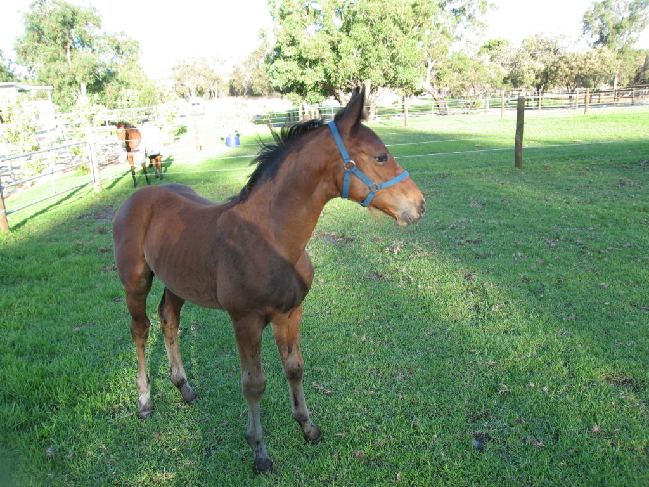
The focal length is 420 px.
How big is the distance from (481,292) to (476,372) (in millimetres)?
1635

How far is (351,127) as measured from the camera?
2.40 meters

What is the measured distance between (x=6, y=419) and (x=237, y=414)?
1695 mm

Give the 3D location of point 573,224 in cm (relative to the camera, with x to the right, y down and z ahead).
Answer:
(415, -32, 699)

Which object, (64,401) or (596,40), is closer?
(64,401)

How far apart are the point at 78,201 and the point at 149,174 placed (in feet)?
9.74

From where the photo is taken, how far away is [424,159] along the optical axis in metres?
14.1

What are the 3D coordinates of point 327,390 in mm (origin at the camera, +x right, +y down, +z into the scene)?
(29, 1217, 3469)

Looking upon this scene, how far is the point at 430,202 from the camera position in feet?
29.3

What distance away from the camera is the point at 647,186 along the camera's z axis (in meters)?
8.82

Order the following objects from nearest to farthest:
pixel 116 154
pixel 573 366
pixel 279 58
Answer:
pixel 573 366
pixel 116 154
pixel 279 58

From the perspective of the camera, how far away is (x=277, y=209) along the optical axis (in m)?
2.56

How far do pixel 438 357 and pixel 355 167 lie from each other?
86.4 inches

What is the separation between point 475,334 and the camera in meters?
4.12

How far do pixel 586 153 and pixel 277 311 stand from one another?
13.3 metres

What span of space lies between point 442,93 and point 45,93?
41589 millimetres

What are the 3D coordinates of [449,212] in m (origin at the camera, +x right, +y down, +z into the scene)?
(2.44, -0.61, 8.23)

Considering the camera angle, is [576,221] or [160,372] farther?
[576,221]

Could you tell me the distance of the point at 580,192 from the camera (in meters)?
8.89

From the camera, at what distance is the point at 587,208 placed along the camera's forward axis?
7.72 m

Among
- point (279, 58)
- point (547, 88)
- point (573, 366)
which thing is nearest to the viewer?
point (573, 366)

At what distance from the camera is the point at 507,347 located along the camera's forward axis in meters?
3.88

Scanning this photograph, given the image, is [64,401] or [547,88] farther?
[547,88]
